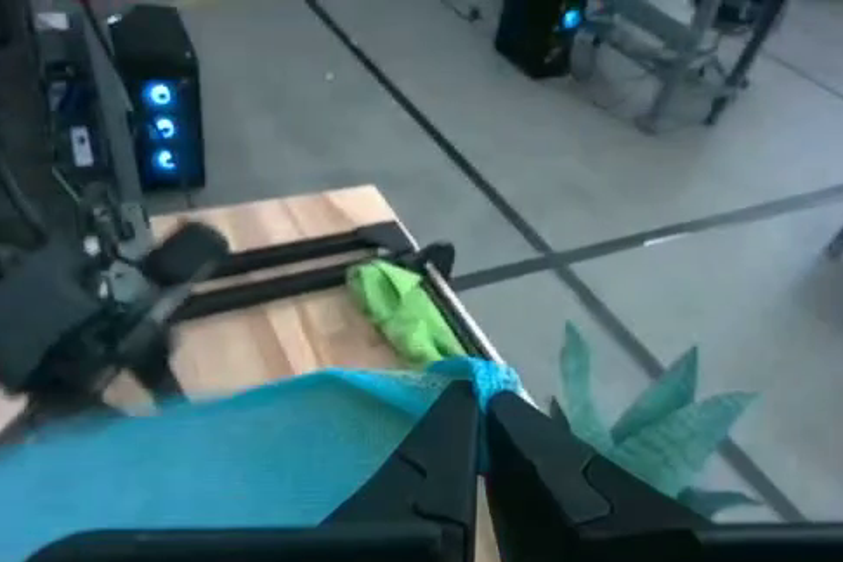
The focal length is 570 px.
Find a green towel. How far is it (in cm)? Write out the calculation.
Pixel: (392, 297)
Edge pixels: (378, 329), (431, 298)
Size in the image = √((431 − 378)² + (329 − 298)²) = 61 px
Actual size ≈ 7.4 cm
Depth = focal length × actual size / size in the image = 570 × 7.4 / 61 = 69.1 cm
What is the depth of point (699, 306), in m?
2.233
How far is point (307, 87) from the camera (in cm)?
291.0
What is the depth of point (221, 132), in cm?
248.6
